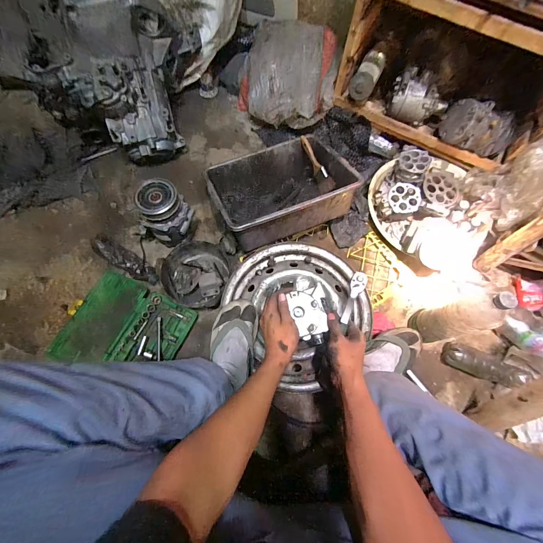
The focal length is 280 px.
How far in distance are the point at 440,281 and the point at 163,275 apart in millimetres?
834

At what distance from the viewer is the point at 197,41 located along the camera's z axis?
3.110 ft

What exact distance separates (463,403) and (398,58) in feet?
3.433

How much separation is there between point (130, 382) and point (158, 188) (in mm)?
534

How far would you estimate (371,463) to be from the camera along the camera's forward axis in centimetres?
37.9

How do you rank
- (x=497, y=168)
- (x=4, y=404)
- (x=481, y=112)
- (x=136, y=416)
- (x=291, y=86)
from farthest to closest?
(x=291, y=86) > (x=497, y=168) > (x=481, y=112) > (x=136, y=416) > (x=4, y=404)

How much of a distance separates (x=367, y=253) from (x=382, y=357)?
39.5 cm

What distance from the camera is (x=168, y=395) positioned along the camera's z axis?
1.281 feet

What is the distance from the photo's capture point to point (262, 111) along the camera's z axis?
98.1 cm

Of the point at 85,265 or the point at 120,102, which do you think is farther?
the point at 85,265

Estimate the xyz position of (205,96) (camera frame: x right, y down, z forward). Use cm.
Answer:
(-25.4, -67.6, 108.5)

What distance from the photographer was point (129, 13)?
0.760m

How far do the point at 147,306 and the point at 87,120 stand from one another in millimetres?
640

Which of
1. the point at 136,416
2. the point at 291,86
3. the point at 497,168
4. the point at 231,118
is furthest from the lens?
the point at 231,118

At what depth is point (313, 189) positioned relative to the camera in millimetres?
915

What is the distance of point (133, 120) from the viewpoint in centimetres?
85.4

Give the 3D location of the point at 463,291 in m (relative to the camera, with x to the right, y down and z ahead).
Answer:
(0.596, 0.061, 0.870)

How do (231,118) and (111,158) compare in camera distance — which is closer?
(111,158)

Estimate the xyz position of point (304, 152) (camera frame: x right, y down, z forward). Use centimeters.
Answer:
(10.9, -39.2, 92.5)

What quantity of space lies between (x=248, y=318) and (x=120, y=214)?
607 millimetres

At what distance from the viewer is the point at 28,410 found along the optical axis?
0.838ft

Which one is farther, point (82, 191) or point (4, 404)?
point (82, 191)

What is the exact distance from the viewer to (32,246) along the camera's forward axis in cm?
87.9
